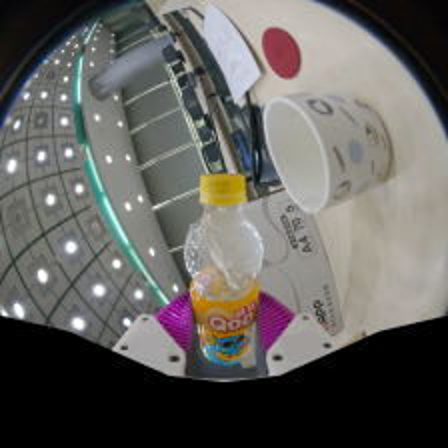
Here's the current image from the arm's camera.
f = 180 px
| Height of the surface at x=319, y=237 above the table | 0.0 cm. |
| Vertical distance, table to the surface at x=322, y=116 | 7.5 cm. |
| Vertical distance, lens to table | 14.3 cm. |
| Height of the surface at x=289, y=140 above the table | 6.3 cm. |
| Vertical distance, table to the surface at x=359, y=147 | 5.6 cm. |
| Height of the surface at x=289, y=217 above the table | 4.5 cm. |
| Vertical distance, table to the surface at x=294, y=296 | 8.3 cm. |
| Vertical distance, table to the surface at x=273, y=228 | 7.9 cm. |
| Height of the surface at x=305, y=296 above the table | 6.5 cm. |
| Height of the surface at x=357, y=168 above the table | 6.0 cm. |
